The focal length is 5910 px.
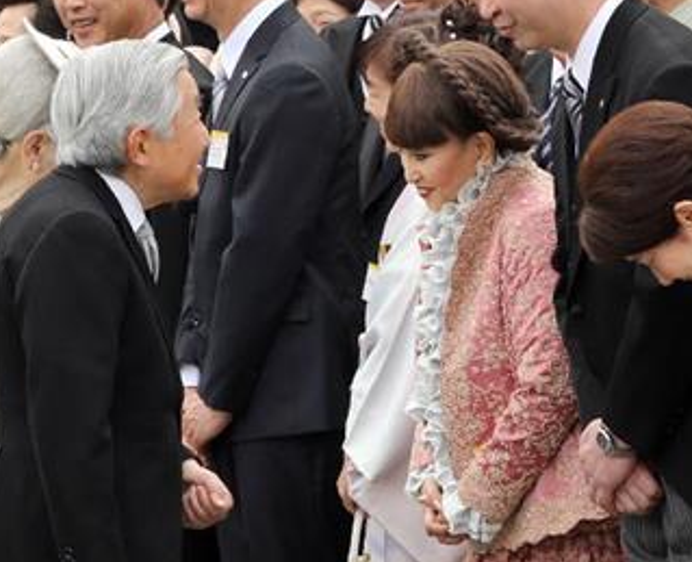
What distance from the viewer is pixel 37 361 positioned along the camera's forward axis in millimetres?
10862

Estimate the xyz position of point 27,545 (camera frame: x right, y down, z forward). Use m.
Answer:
(-0.60, 0.50, 11.06)

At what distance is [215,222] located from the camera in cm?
1459

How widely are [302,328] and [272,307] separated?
0.57ft

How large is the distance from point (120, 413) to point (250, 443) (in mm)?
3396

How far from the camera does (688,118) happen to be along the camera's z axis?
11457mm

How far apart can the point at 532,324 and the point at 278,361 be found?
1.81 metres

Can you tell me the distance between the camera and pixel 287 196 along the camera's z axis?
562 inches

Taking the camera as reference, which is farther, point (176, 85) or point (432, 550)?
point (432, 550)

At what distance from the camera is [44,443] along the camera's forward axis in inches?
427

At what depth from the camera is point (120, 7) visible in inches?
623

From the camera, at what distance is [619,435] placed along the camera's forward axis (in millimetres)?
11884

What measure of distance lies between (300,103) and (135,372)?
330 centimetres

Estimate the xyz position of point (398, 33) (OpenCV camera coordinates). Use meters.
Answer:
(0.12, -0.57, 13.57)

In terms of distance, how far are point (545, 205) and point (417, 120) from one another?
34 cm

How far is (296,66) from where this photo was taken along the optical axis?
47.2 feet

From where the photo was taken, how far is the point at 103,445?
10.9m

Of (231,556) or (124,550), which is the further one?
(231,556)

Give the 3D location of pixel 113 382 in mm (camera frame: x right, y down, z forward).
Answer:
(-431, 189, 10978)

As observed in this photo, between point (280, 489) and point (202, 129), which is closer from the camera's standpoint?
point (202, 129)

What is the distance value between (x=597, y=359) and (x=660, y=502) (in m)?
0.44
